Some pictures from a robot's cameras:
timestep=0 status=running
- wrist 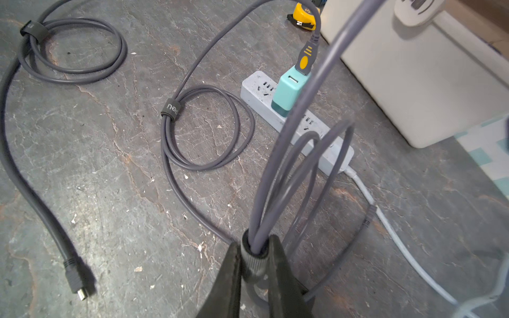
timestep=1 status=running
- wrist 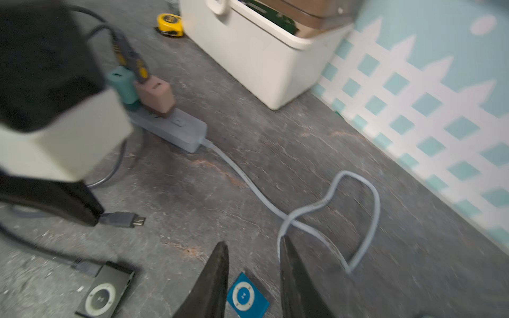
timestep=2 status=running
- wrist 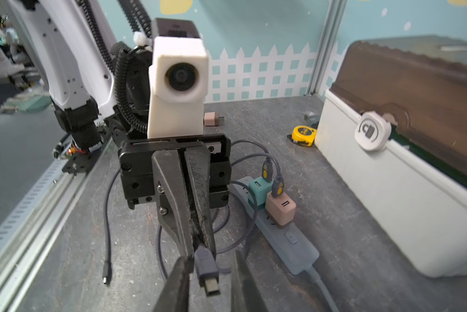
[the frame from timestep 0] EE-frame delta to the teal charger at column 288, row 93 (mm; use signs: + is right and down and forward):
[+42, -55, +151]
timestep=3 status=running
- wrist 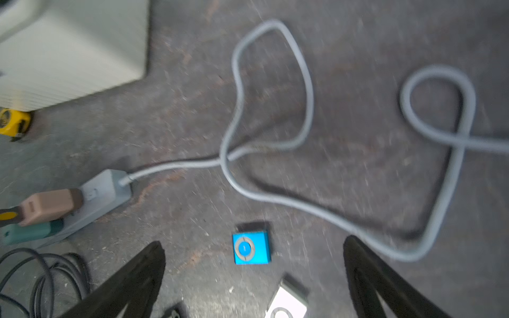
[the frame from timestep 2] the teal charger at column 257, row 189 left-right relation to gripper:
right
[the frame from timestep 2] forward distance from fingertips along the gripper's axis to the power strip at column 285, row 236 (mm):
154
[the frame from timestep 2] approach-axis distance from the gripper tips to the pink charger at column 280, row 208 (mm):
160
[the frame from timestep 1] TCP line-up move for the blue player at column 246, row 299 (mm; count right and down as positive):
[-5, +120]
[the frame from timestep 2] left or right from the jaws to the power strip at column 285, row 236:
right
